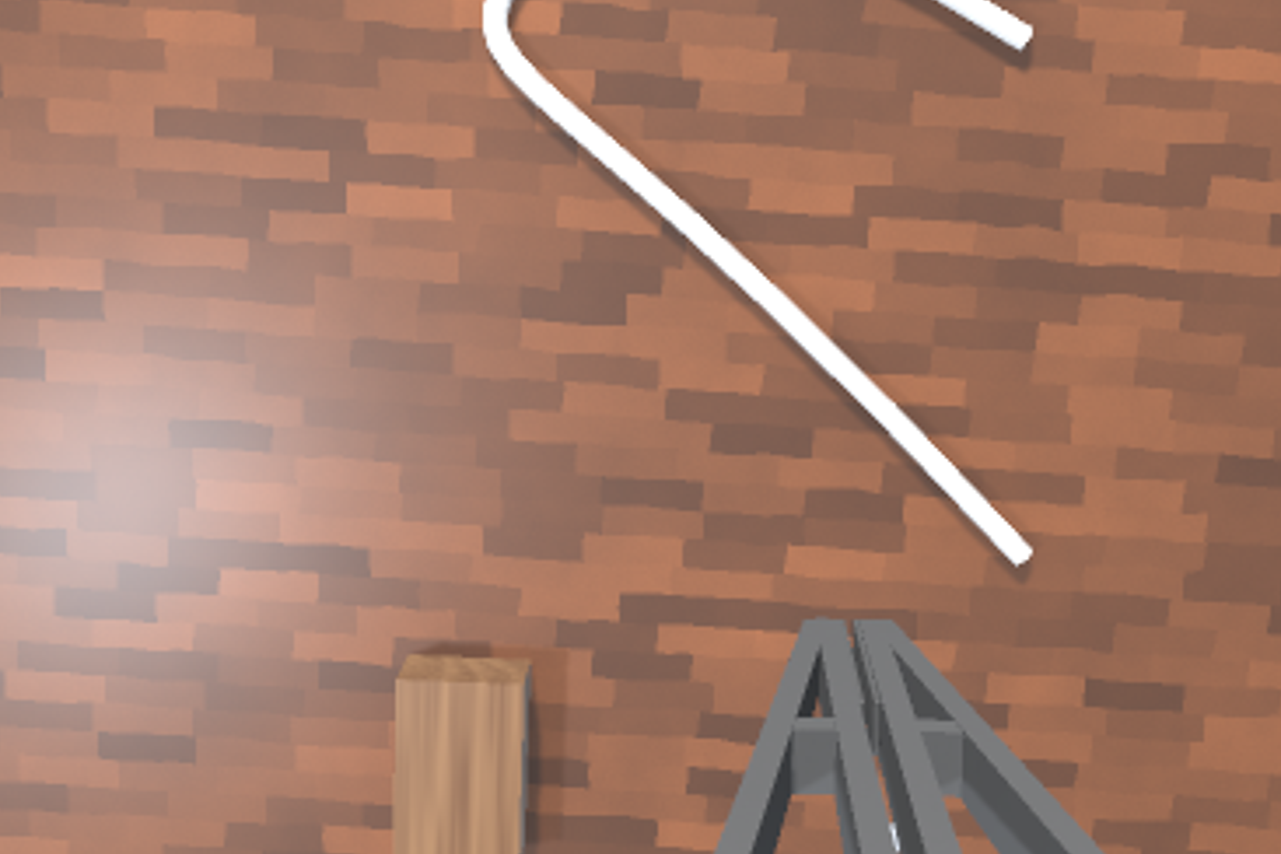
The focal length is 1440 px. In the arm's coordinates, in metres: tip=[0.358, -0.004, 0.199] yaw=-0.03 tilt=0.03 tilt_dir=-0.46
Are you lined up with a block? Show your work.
Block: at (460, 764)
Spot straight below the gripper: (741, 304)
Offset right in the image ≈ -0.081 m
Offset up in the image ≈ -0.135 m
Image right, in the arm's axes = (cos(yaw), sin(yaw)) = (cos(-0.03), sin(-0.03)) = (1.000, -0.030)
Image up, in the arm's axes = (-sin(yaw), cos(yaw)) = (0.030, 1.000)
Move = offset right * image right + offset up * image up = -0.081 * (1.000, -0.030) + (-0.135) * (0.030, 1.000) = (-0.085, -0.133) m
Goal = tip + move = (0.358, -0.004) + (-0.085, -0.133) = (0.273, -0.137) m
Distance to move = sqrt((-0.085)^2 + (-0.133)^2) = 0.158 m
Lined up (within 0.02 m)? 0.158 >= 0.02, so no
